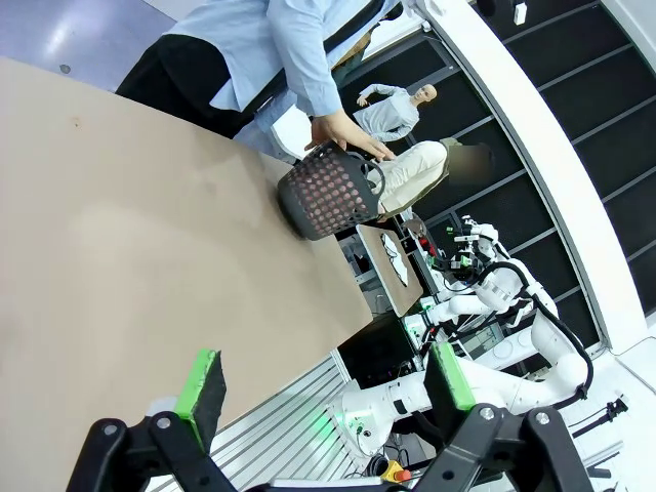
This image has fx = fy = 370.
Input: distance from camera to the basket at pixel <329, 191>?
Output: About 89.9 centimeters.
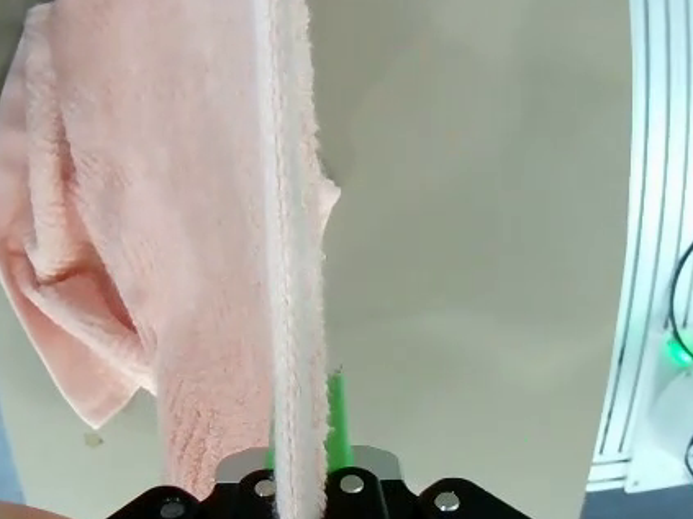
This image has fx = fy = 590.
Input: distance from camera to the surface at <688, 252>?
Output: About 64.5 centimeters.
